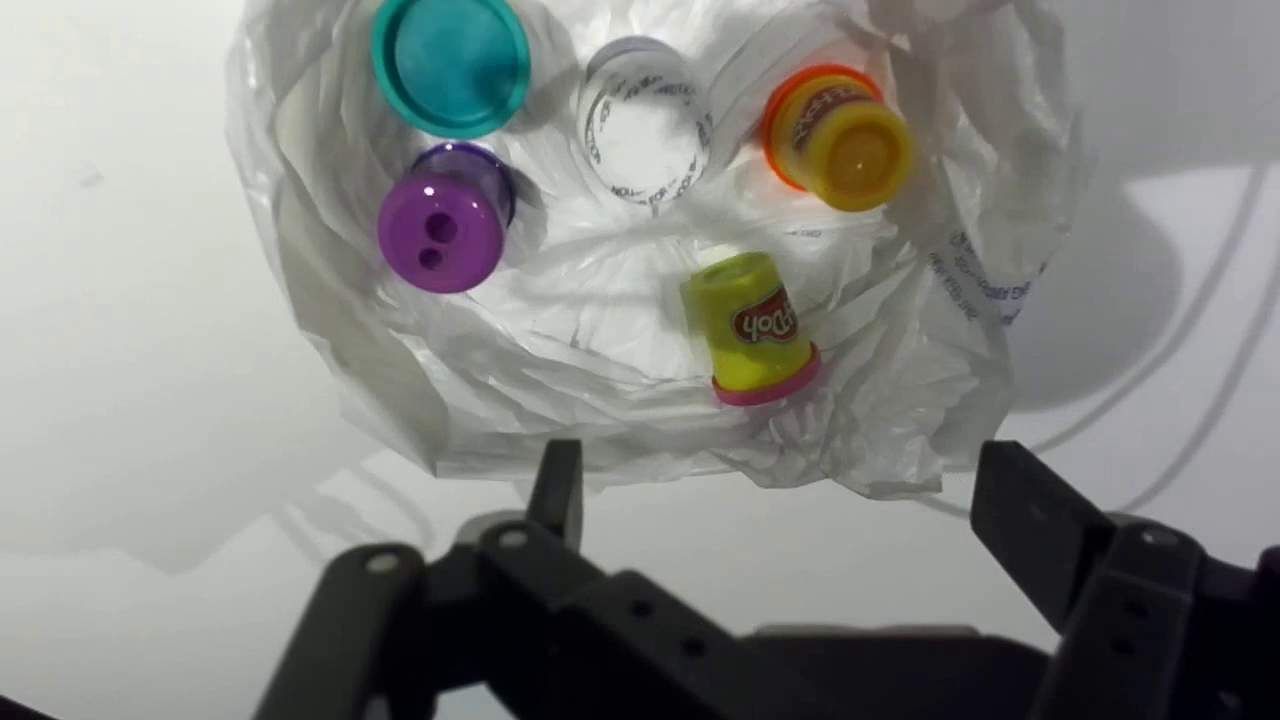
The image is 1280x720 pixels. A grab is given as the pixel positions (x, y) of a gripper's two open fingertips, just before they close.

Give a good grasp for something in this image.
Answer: [[562, 165], [725, 69]]

